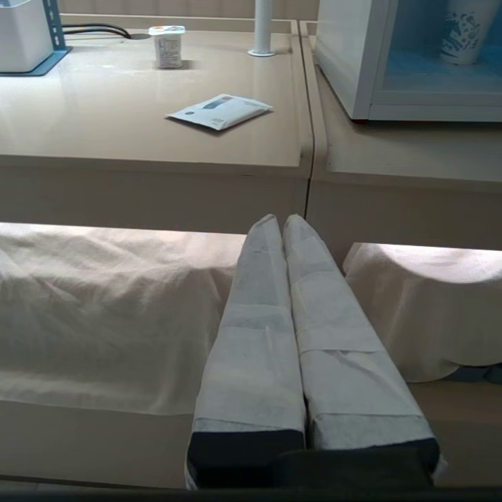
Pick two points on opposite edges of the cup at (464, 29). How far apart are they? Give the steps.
Real span ≈ 5.8 cm
Edges: (444, 26), (487, 33)
Span in the image = sqrt((487 - 444)^2 + (33 - 26)^2) = 44 px
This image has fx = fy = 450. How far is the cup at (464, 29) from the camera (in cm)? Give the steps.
Distance = focal length * real span / span in the image = 450 * 5.8 / 44 = 59.3 cm
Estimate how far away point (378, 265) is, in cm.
81.1
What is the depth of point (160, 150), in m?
0.542
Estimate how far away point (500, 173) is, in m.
0.519
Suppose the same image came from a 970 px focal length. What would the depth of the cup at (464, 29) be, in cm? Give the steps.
Distance = focal length * real span / span in the image = 970 * 5.8 / 44 = 127.9 cm
